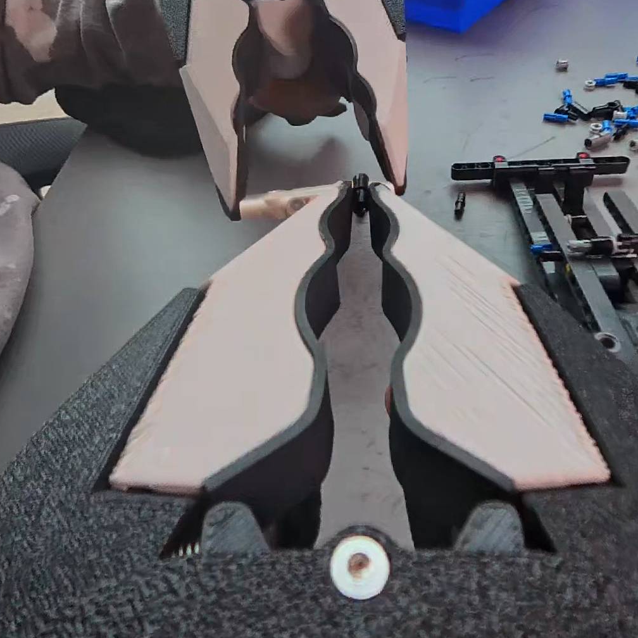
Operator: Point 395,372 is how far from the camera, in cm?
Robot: About 8.0 centimetres
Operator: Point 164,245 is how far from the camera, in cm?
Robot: About 29.3 centimetres
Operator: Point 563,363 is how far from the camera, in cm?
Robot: About 7.9 centimetres
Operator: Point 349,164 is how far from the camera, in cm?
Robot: About 31.8 centimetres
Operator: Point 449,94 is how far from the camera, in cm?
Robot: About 35.3 centimetres
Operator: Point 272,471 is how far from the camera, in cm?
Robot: About 7.2 centimetres
